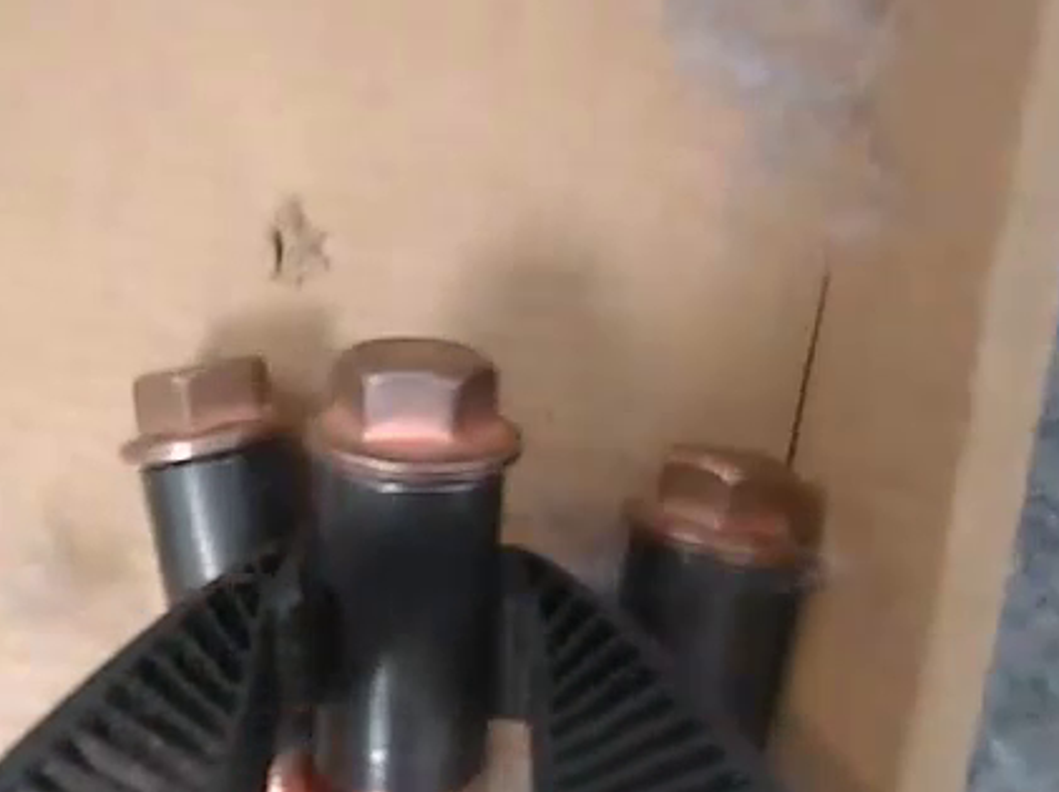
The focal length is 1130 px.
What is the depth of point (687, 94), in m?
0.161
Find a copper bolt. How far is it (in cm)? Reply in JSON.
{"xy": [730, 504], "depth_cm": 14.2}
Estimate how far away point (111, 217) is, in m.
0.166
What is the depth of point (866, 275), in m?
0.152
